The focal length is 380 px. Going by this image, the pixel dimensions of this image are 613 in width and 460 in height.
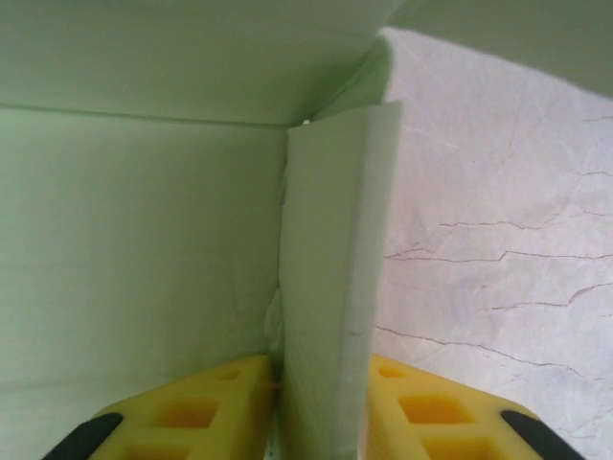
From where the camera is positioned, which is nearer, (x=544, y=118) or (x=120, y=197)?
(x=120, y=197)

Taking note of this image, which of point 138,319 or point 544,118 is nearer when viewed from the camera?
point 138,319

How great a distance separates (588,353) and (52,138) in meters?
0.17

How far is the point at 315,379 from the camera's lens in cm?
6.8

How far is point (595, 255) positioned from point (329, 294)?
109 millimetres

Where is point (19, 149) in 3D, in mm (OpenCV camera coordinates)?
(-52, -15, 68)

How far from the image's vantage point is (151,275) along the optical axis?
0.262 ft

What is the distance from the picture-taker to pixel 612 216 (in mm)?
121

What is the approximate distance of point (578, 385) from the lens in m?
0.13

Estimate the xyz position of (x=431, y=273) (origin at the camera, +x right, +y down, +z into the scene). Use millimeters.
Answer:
(35, 12, 103)

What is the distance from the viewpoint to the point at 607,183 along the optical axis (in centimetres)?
11.8

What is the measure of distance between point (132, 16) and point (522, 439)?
92mm

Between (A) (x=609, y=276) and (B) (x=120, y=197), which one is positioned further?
(A) (x=609, y=276)

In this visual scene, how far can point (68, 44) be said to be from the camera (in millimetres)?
64

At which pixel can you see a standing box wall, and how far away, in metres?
[330, 268], 0.062 metres

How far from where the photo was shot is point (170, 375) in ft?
0.28

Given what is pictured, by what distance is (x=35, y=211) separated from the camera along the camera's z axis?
7.1cm

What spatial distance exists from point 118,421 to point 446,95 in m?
0.10
